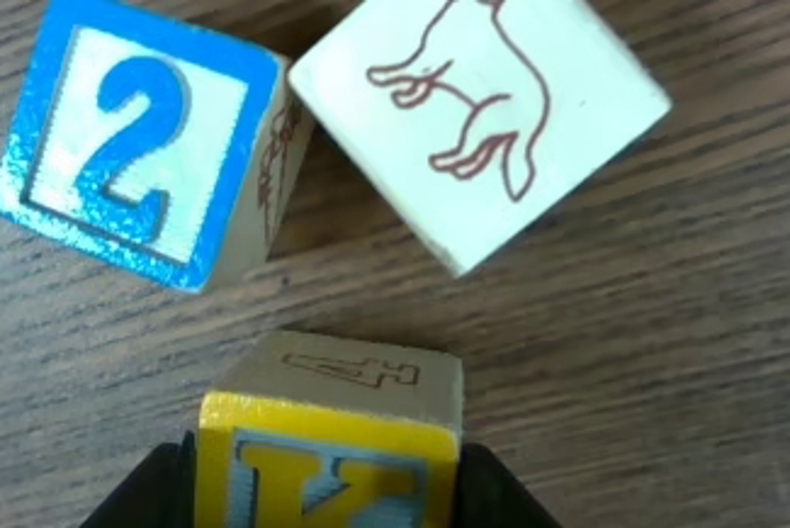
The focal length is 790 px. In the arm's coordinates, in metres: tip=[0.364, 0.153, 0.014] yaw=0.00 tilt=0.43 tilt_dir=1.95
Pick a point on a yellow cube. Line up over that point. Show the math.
Yellow cube: pixel (326, 448)
Spot straight below the gripper: (321, 482)
Error right in the picture ≈ 0.002 m
Error up in the picture ≈ 0.007 m
Picture right, in the arm's axes = (cos(yaw), sin(yaw)) = (cos(0.00), sin(0.00)) = (1.000, 0.000)
Picture up, in the arm's axes = (-sin(yaw), cos(yaw)) = (0.000, 1.000)
Move = error right · picture right + error up · picture up = 0.002 · (1.000, 0.000) + 0.007 · (0.000, 1.000) = (0.002, 0.007) m
New position = tip + move = (0.364, 0.153) + (0.002, 0.007) = (0.366, 0.160) m
Length of the move = √(0.002² + 0.007²) = 0.007 m
Lined up before moving (within 0.02 m)? 0.007 < 0.02, so yes
